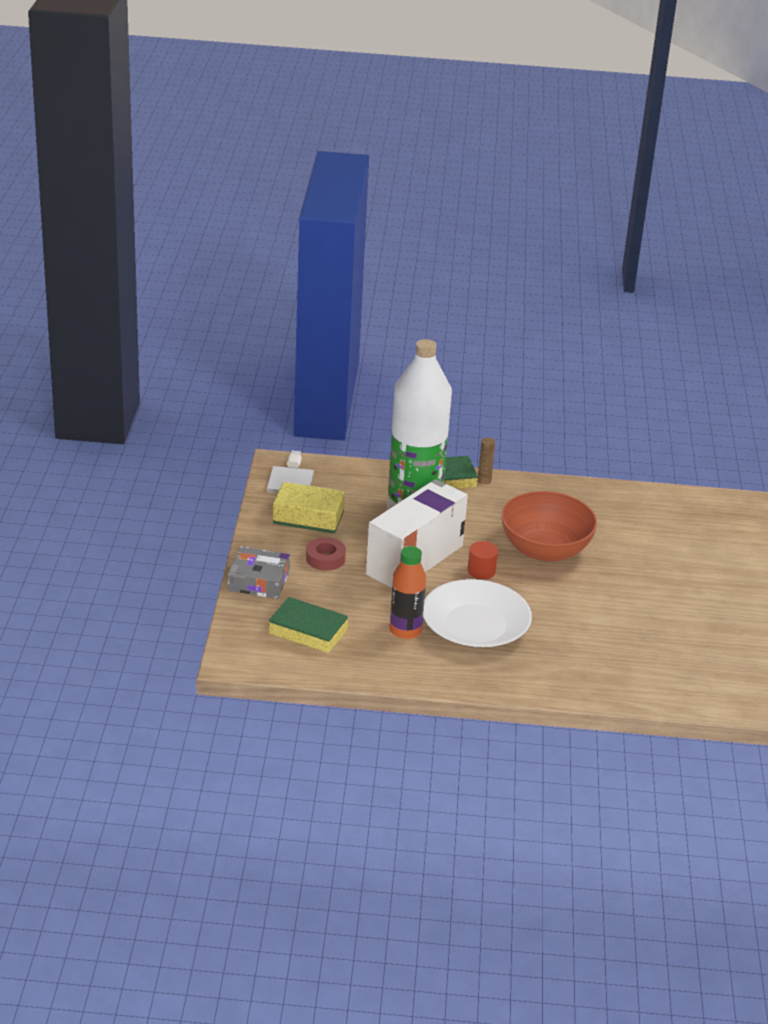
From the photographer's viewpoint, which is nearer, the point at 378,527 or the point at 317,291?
the point at 378,527

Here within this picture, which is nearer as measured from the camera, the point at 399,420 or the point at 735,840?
the point at 399,420

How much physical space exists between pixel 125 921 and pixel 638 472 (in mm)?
1940

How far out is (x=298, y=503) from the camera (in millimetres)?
2772

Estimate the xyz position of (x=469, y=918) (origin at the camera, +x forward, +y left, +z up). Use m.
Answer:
(3.247, -0.158, -0.749)

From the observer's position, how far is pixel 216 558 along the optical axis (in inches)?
162.66

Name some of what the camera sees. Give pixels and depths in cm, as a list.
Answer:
- plate [477, 613]: 262.1 cm
- tile [288, 476]: 289.3 cm

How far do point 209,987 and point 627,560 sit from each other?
1.07 metres

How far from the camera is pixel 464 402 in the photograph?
188.19 inches

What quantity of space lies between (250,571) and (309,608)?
119 millimetres

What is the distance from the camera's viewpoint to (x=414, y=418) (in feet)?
8.81

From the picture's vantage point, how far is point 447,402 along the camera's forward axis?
105.99 inches

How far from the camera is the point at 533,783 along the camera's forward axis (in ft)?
11.66

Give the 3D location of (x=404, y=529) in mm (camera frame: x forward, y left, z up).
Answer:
(2627, -31, -26)

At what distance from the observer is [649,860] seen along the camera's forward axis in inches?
133.60

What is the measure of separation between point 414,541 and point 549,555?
21.7cm

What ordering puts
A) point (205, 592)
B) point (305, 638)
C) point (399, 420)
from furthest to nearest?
1. point (205, 592)
2. point (399, 420)
3. point (305, 638)

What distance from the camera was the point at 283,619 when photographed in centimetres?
254.8
